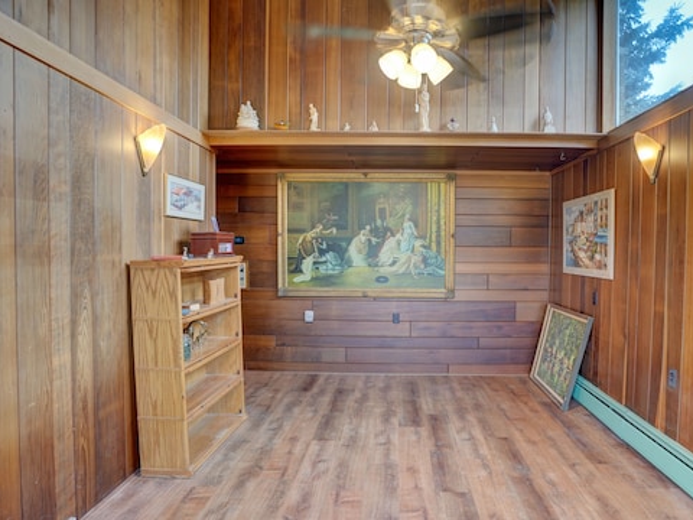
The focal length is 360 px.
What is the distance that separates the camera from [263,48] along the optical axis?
3.40 meters

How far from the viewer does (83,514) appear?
6.70 feet

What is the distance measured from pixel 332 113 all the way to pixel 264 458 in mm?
2832

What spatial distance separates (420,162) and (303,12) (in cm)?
173

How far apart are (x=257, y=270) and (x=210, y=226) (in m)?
0.93

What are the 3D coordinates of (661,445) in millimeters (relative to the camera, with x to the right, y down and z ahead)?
(1966, 1154, 2004)

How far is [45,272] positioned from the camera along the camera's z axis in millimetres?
1820

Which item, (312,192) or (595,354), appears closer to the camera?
(595,354)

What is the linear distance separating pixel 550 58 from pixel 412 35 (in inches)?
61.6

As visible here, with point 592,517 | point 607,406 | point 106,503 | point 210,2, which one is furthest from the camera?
point 210,2

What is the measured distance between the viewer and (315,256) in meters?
3.90

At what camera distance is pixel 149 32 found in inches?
100

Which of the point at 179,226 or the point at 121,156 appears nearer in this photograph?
the point at 121,156

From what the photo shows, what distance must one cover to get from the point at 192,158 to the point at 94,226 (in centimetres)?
109

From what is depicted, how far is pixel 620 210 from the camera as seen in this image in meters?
2.48

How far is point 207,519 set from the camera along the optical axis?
6.43ft

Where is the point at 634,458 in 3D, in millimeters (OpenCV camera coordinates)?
(1897, 1303, 2139)

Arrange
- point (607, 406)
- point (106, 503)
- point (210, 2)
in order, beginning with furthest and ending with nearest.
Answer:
point (210, 2) > point (607, 406) > point (106, 503)

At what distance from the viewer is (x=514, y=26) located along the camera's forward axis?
3101mm

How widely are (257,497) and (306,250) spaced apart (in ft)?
7.61

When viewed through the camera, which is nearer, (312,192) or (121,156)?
(121,156)

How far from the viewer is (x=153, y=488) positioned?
2232mm

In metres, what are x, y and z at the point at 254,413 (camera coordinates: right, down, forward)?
(-0.73, 1.27, 3.10)
